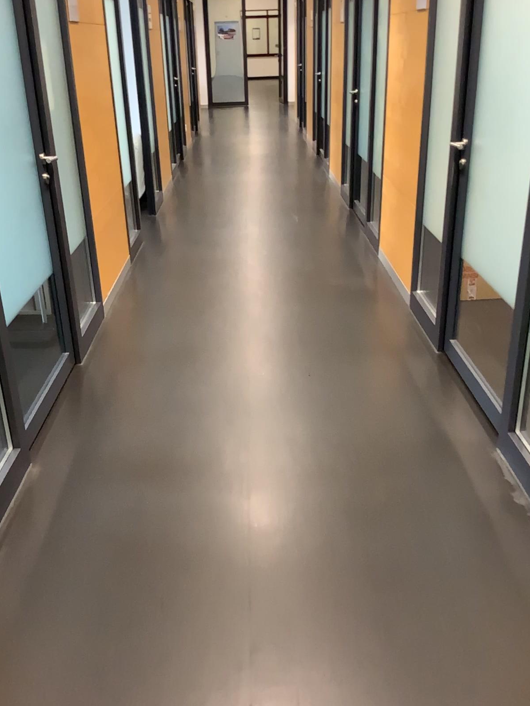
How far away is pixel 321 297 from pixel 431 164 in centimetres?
104

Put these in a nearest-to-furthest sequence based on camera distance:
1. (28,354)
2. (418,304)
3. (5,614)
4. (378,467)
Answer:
(5,614) < (378,467) < (28,354) < (418,304)

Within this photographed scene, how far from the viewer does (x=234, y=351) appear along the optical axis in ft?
11.9

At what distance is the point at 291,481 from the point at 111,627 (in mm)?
861

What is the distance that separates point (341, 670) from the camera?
180 centimetres

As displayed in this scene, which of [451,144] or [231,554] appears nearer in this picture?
[231,554]

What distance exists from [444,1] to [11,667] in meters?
3.32

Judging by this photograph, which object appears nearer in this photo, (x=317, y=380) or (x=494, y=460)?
(x=494, y=460)

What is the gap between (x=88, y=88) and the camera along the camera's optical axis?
3.82 metres

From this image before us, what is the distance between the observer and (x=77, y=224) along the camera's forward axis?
11.9 feet

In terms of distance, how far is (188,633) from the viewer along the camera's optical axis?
192 centimetres

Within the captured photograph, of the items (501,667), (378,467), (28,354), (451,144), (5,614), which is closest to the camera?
(501,667)

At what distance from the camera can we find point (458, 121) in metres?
3.56

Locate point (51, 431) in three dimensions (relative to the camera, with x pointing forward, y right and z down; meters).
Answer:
(2.94, -0.89, 0.33)

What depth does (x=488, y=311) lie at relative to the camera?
4017 mm

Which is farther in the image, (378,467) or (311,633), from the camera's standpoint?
(378,467)

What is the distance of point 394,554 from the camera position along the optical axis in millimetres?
2199

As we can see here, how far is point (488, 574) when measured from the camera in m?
2.11

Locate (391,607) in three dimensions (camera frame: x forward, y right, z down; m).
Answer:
(1.99, 0.35, 0.71)

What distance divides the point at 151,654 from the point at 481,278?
3.16 meters

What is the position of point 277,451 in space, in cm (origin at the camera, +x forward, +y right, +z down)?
(276, 5, 38)

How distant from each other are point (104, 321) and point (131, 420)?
4.03 ft

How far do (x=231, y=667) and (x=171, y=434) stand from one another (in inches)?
47.5
